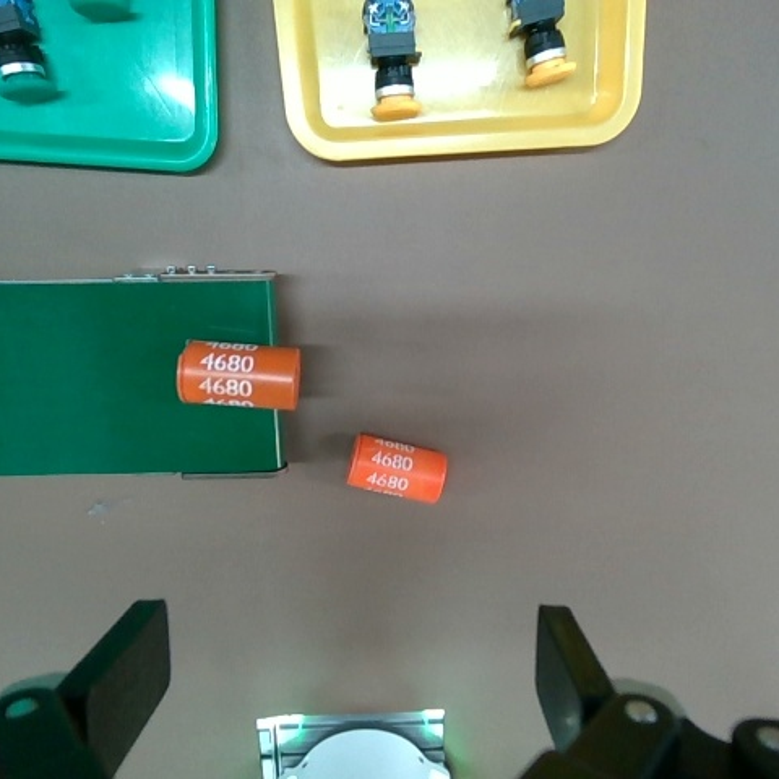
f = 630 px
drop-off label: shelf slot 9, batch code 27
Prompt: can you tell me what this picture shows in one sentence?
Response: a top-down view of a grey-brown surface with two printed cylinders, one resting on a flat box and one on the surface, plus two trays holding small switch-like parts and dark gripper fingers at the bottom.

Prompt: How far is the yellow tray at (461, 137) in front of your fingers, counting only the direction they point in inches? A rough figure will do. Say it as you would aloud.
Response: thirteen inches

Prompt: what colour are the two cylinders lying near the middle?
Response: the two cylinders are orange.

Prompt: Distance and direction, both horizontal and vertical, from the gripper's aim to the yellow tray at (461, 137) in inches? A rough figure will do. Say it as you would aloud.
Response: two inches right, then eight inches up

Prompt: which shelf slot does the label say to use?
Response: the label says shelf slot 9.

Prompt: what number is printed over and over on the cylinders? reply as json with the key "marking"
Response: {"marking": "4680"}

